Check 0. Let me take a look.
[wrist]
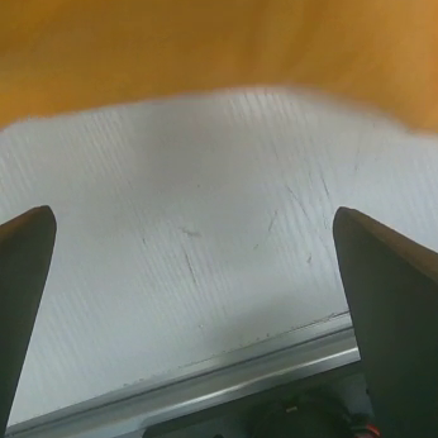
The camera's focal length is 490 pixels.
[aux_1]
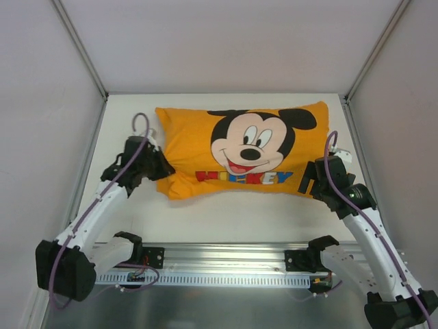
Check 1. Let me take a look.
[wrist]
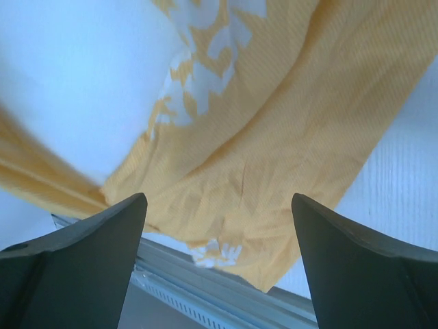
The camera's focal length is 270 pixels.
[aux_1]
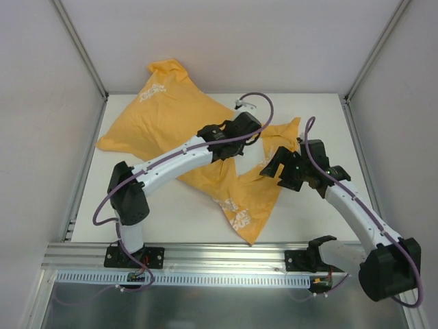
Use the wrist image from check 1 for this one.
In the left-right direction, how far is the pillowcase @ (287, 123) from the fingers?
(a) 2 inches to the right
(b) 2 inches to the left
a
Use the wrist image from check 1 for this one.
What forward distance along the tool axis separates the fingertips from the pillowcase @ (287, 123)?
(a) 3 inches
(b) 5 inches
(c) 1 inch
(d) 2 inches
a
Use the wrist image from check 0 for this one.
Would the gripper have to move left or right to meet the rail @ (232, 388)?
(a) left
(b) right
b
